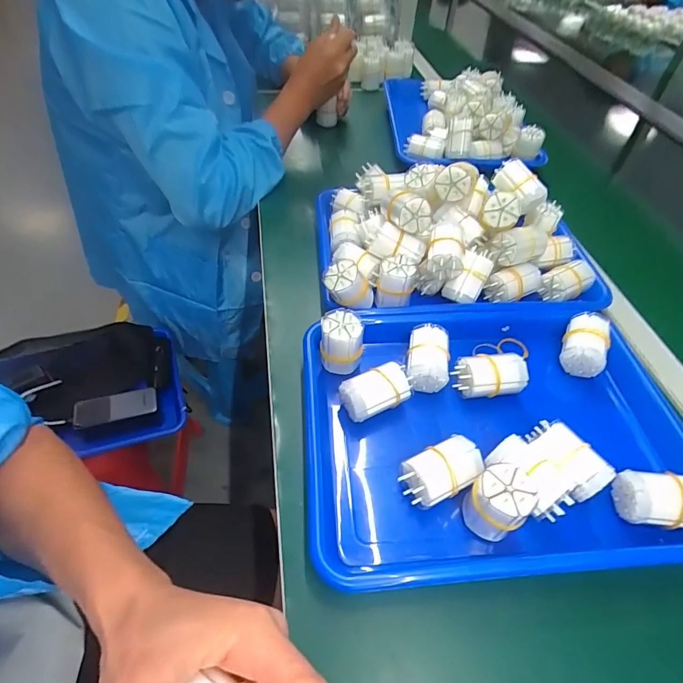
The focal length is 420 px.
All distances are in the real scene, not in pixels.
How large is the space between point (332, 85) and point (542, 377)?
1.869 ft

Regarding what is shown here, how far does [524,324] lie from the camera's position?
1.483 ft

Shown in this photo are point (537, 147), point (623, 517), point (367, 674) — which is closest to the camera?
point (367, 674)

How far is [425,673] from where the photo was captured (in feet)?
0.903

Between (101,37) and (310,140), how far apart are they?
39.2cm

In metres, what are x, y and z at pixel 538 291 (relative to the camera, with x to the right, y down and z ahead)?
(0.231, -0.058, 0.486)

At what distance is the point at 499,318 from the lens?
0.447 metres

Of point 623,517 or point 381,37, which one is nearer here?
point 623,517

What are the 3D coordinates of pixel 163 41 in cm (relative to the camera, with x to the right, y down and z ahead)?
(-22.0, -37.1, 51.5)

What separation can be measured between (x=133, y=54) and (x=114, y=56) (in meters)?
0.023

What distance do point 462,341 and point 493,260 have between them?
0.100 m

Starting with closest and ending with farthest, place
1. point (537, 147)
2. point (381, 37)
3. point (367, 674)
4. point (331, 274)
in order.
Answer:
point (367, 674) < point (331, 274) < point (537, 147) < point (381, 37)

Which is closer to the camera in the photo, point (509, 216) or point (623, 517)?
point (623, 517)

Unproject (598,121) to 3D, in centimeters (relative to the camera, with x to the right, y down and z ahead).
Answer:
(134.5, -114.9, 217.6)

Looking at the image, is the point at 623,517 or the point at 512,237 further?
the point at 512,237

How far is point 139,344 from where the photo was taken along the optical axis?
2.677ft

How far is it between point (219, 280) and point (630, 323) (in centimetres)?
65.0

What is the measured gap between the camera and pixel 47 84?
0.592m

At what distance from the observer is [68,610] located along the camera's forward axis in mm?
359

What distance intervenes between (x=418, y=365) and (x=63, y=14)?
22.90 inches

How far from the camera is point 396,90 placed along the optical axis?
33.23 inches

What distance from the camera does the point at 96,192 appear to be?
2.291 feet

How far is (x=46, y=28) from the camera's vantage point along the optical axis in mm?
531
